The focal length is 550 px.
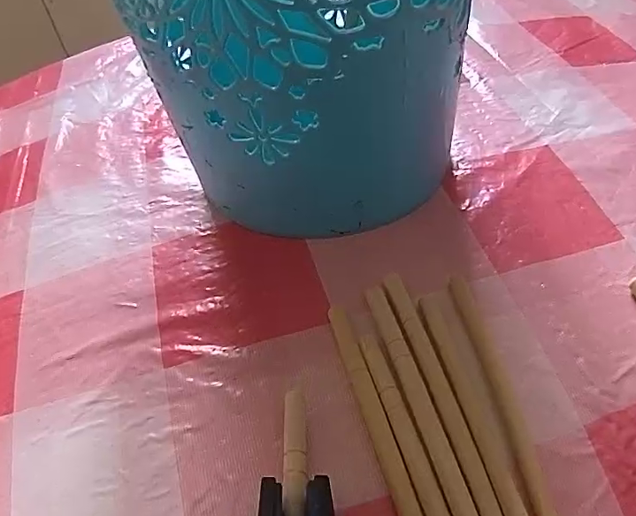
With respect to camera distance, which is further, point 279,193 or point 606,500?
point 279,193

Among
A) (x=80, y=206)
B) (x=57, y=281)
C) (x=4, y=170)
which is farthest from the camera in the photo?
(x=4, y=170)

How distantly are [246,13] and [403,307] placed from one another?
9.7 centimetres

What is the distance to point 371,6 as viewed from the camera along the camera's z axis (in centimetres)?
12.6

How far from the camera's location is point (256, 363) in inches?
6.22

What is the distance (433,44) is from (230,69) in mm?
57

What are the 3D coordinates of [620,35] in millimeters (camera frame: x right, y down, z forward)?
(186, -146, 282)

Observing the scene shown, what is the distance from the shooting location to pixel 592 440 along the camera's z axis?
12.8 centimetres

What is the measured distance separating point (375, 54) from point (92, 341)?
0.13 m

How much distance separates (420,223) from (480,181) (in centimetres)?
3.4

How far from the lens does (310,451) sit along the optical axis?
5.39 inches

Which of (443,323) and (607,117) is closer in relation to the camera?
(443,323)

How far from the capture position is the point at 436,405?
0.14 m

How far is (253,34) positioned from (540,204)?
0.12 meters

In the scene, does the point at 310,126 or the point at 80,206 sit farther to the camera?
the point at 80,206

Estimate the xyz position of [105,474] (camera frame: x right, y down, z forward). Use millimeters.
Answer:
(-60, 60, 137)

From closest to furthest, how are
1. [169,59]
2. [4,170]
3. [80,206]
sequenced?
[169,59], [80,206], [4,170]

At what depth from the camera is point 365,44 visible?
0.13 metres

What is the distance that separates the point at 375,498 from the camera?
0.414 feet

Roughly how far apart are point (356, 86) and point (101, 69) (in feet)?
0.78

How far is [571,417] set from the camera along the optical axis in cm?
13.4

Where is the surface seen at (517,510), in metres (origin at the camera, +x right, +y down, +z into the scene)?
(0.051, 0.060, 0.118)

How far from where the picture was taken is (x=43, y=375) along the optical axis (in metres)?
0.16
